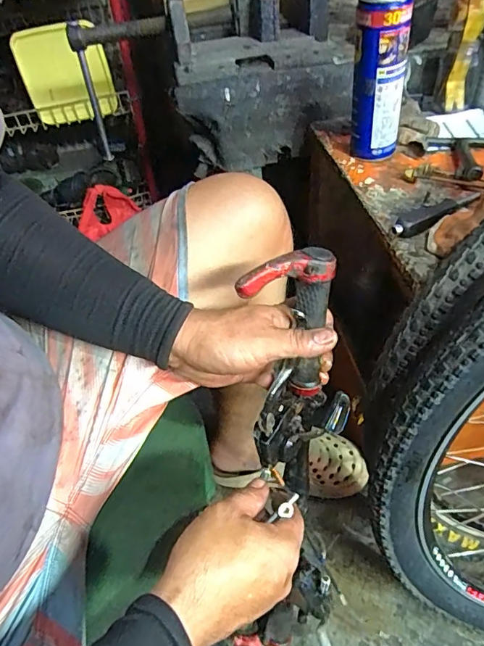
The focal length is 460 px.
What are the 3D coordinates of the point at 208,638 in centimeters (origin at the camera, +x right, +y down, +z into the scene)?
(-2.2, 20.8, 30.3)

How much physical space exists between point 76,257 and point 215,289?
0.143 meters

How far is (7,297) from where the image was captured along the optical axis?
42.3 cm

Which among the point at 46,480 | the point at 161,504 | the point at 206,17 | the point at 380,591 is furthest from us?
the point at 206,17

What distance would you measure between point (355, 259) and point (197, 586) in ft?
2.367

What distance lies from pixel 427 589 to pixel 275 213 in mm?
498

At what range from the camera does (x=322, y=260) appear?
1.248 ft

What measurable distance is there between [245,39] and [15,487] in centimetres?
74.5

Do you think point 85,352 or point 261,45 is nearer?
point 85,352

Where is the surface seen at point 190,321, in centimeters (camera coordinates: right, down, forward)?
(-4.3, -0.1, 39.3)

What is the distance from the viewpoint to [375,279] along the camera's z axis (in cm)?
90.8

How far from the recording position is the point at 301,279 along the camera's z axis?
384 millimetres

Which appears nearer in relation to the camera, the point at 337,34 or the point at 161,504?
the point at 161,504

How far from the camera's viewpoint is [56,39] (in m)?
1.039

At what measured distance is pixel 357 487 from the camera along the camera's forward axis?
79.9 centimetres

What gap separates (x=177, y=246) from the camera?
479 millimetres

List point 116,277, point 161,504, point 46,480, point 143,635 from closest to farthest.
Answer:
point 143,635
point 46,480
point 116,277
point 161,504

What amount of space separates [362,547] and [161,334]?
574 mm

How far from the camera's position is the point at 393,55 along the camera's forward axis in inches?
22.85

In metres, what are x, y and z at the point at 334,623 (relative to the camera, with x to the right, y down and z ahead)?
(0.141, 0.458, 0.698)

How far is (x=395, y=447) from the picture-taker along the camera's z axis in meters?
0.453

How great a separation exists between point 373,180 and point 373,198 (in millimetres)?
49

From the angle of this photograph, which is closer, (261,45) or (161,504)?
(161,504)
